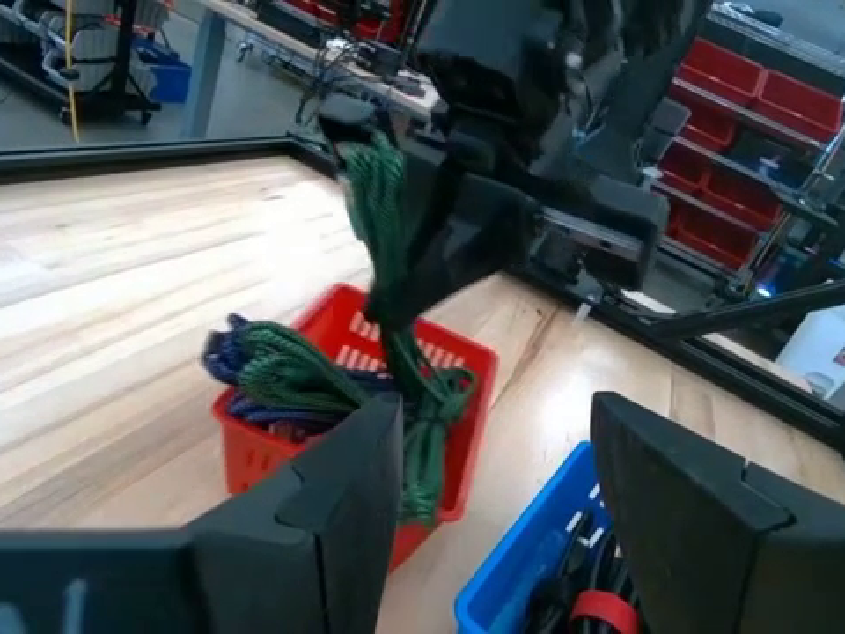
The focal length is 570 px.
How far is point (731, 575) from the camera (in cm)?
6.3
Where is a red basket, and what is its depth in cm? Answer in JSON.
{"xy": [794, 104], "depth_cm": 339.2}
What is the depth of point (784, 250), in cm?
345.6
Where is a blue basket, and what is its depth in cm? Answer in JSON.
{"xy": [490, 608], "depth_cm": 22.8}
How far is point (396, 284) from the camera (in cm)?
25.2
